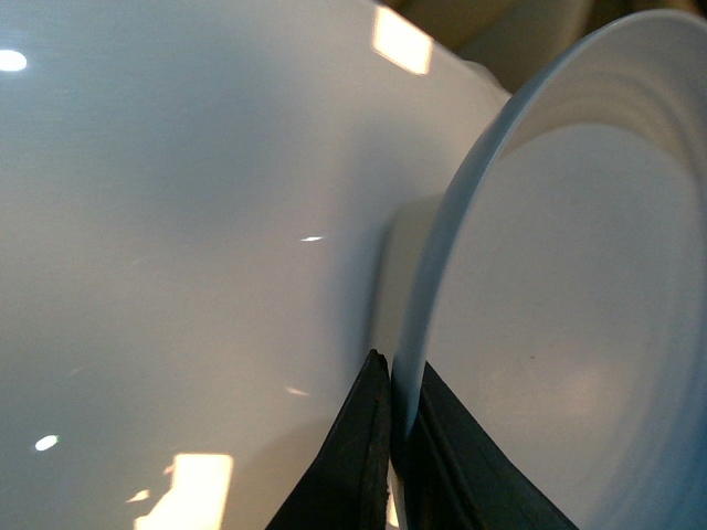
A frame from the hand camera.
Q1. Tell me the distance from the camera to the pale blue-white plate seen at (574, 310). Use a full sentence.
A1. Looking through the camera, the pale blue-white plate seen at (574, 310) is about 5.8 inches away.

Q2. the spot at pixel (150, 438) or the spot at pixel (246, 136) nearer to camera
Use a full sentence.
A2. Of the spot at pixel (150, 438) and the spot at pixel (246, 136), the one in front from the camera's view is the spot at pixel (150, 438).

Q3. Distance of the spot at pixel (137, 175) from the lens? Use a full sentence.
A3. Along the camera's viewing axis, the spot at pixel (137, 175) is 14.4 inches out.

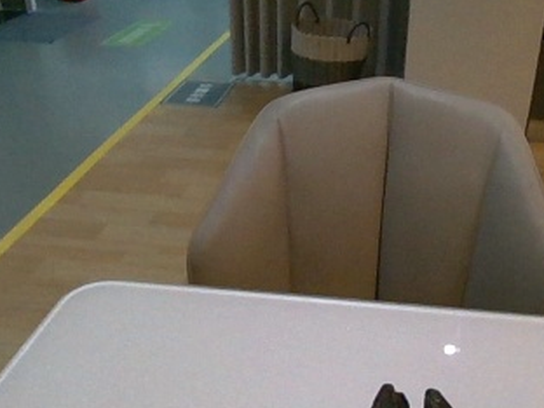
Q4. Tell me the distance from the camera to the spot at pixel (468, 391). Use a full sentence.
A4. Looking through the camera, the spot at pixel (468, 391) is about 24.4 inches away.

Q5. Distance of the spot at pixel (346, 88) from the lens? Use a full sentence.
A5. Along the camera's viewing axis, the spot at pixel (346, 88) is 35.8 inches out.

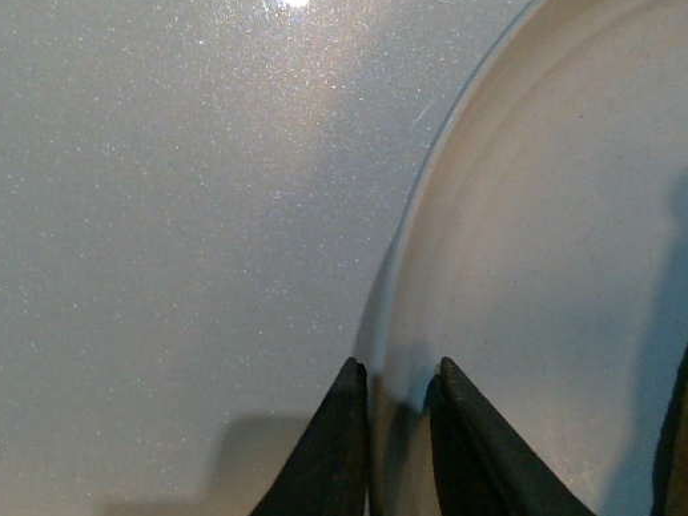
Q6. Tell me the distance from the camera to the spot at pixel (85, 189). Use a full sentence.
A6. Looking through the camera, the spot at pixel (85, 189) is about 3.9 inches away.

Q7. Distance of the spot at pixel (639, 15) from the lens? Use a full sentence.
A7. Along the camera's viewing axis, the spot at pixel (639, 15) is 4.2 inches out.

